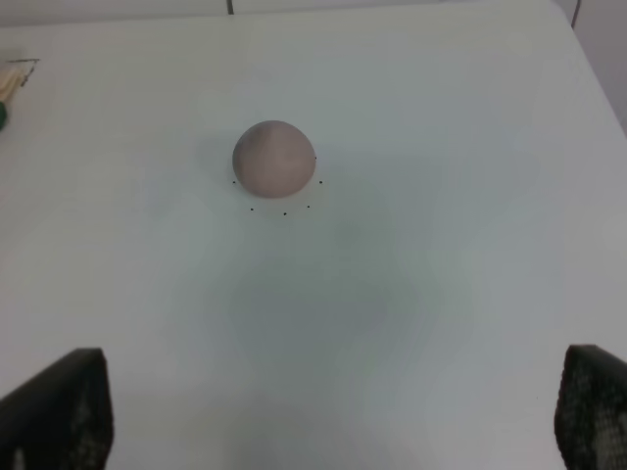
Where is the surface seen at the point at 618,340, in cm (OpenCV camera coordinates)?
(20.5, 6.8, 39.8)

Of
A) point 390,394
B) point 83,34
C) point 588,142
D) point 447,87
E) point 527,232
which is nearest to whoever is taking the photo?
point 390,394

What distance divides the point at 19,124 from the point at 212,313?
0.324 meters

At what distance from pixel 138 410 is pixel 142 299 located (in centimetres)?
9.0

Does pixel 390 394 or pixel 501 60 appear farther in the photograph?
pixel 501 60

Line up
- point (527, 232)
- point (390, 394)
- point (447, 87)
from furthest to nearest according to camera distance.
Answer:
point (447, 87) > point (527, 232) > point (390, 394)

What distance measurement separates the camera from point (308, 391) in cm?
39.1

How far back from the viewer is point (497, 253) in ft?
1.482

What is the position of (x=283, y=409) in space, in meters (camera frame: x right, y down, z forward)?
(-0.018, 0.111, 0.384)

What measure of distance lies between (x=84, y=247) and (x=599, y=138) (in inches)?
17.71

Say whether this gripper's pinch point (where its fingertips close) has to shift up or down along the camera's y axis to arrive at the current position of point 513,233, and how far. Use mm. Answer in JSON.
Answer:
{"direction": "up", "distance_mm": 35}

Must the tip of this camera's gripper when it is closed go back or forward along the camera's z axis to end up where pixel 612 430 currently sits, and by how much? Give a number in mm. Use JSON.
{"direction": "back", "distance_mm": 19}

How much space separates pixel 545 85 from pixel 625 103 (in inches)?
9.82

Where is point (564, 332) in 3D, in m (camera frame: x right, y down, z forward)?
(0.172, 0.064, 0.405)

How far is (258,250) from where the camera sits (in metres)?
0.472

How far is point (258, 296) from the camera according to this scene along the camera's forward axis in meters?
0.443

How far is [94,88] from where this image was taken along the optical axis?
63.1 centimetres

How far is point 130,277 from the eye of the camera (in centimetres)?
46.5

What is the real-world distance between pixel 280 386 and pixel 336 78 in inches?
13.50

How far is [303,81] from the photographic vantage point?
611 mm

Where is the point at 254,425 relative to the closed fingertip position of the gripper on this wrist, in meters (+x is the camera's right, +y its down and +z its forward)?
(-0.041, 0.089, 0.260)

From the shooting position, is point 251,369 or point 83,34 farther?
point 83,34

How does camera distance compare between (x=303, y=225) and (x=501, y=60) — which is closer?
(x=303, y=225)

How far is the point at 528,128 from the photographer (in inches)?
21.18

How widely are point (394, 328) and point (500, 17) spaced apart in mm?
418

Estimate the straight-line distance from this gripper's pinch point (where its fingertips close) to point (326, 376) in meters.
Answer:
0.284

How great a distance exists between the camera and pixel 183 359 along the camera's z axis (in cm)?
41.4
